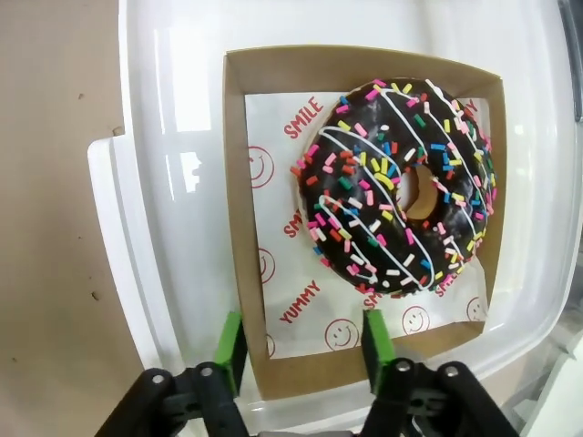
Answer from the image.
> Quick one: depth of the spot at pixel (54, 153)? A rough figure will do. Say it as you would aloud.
Twelve centimetres.
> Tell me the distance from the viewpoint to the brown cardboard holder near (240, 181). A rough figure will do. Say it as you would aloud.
Twelve centimetres.
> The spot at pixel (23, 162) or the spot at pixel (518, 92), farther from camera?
The spot at pixel (518, 92).
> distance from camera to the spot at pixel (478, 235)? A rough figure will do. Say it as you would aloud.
Thirteen centimetres.
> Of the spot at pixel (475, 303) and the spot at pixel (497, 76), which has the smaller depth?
The spot at pixel (497, 76).
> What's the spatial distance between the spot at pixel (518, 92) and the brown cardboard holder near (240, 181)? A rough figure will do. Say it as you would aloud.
Nineteen centimetres.
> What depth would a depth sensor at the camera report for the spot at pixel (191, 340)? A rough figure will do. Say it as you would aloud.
Fifteen centimetres.
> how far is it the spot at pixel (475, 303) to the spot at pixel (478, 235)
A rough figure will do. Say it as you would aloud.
Five centimetres.
